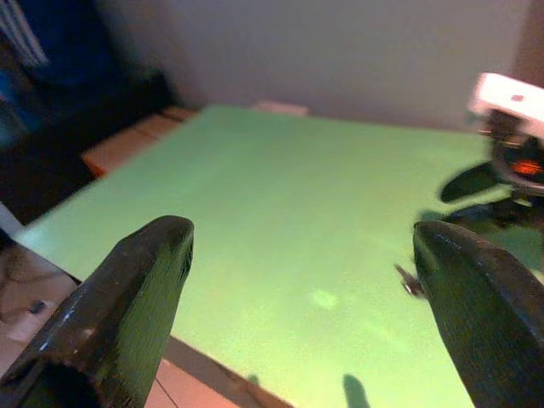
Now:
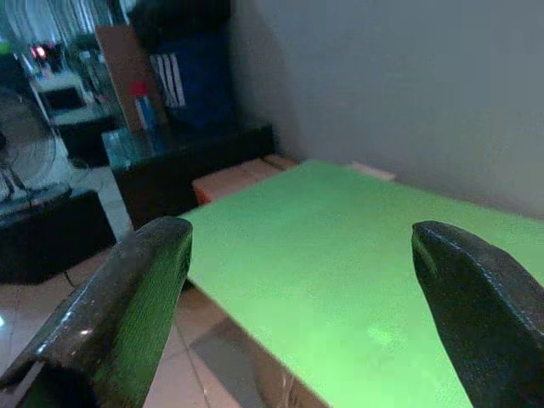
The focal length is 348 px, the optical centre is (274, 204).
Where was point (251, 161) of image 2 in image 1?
[145, 118]
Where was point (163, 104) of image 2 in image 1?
[19, 64]
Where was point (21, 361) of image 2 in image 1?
on the gripper
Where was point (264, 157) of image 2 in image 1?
[161, 111]
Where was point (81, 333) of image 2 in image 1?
on the gripper
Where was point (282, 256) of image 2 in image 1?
[197, 226]
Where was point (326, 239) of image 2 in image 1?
[245, 195]
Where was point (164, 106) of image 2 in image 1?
[22, 68]
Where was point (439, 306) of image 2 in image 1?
on the gripper
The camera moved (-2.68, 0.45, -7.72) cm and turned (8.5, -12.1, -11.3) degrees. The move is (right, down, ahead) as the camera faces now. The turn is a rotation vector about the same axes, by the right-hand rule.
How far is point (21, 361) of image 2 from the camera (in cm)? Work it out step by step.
Same point in image 1: it moves with the camera, so can't triangulate
Estimated depth ≈ 5.4 cm
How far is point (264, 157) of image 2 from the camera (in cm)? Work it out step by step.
Same point in image 1: (161, 111)
Lens distortion: small
With the camera's turn undone = (161, 111) rotated by (-8.5, 12.1, 11.3) degrees = (254, 155)
Disparity in x = 254 − 264 = -10 px
Pixels from centre = 254 − 274 = -20 px
Depth = (focal length × move right − pixels from centre × move ahead) / disparity = (348 × (-2.68) − (-20) × (-7.72)) / (-10) = (-932.64 − 154.4) / (-10) = -1087.04 / (-10) = 108.7 cm
